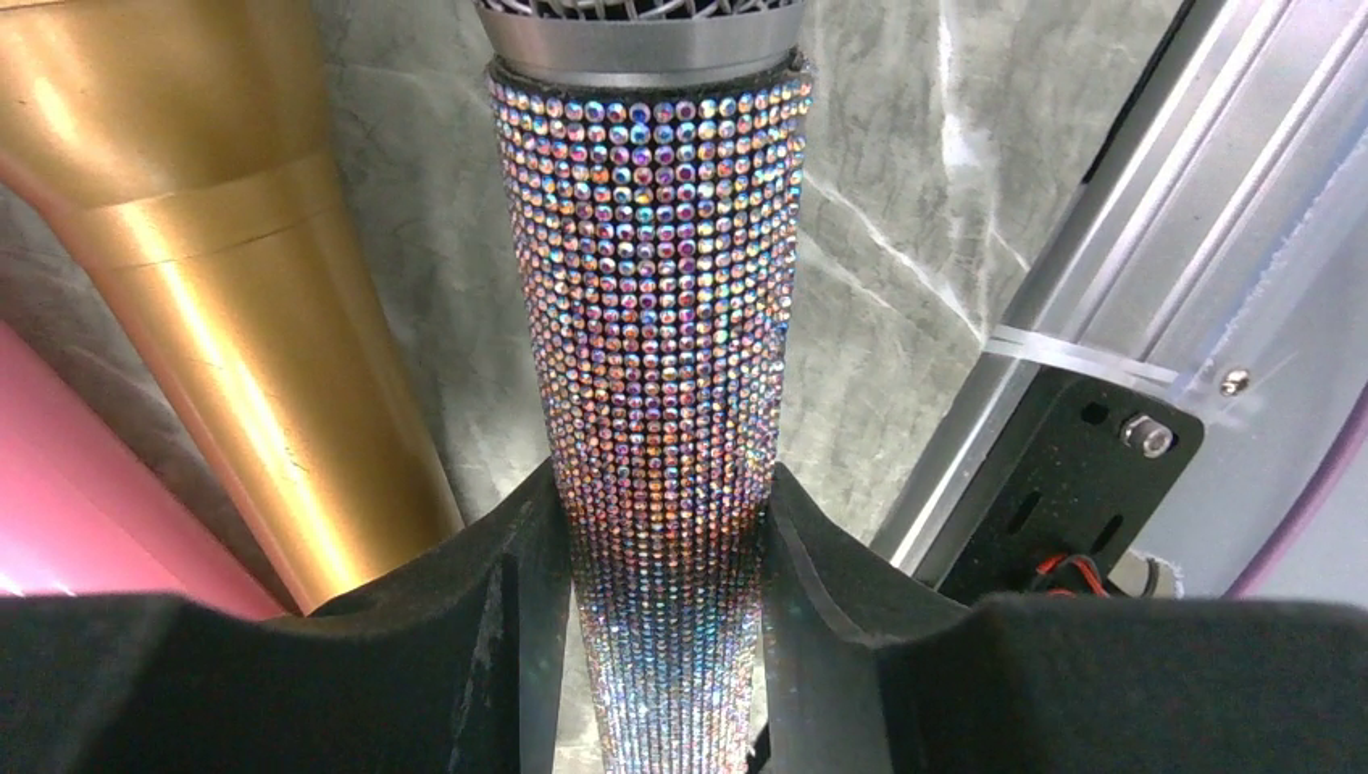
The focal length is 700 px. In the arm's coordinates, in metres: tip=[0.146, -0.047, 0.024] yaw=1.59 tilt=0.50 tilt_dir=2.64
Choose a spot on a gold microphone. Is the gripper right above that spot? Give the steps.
Gold microphone: pixel (242, 291)
Where the gripper would land: (669, 471)
Offset right in the picture ≈ -0.065 m
Offset up in the picture ≈ 0.050 m
Picture right, in the arm's axes = (cos(yaw), sin(yaw)) = (cos(1.59), sin(1.59)) = (-0.019, 1.000)
Picture up, in the arm's axes = (-sin(yaw), cos(yaw)) = (-1.000, -0.019)
Move = offset right × picture right + offset up × picture up = -0.065 × (-0.019, 1.000) + 0.050 × (-1.000, -0.019) = (-0.049, -0.066) m
New position = tip + move = (0.146, -0.047) + (-0.049, -0.066) = (0.097, -0.113) m
Distance to move = √((-0.049)² + (-0.066)²) = 0.082 m
Lined up (within 0.02 m)? 0.082 ≥ 0.02, so no
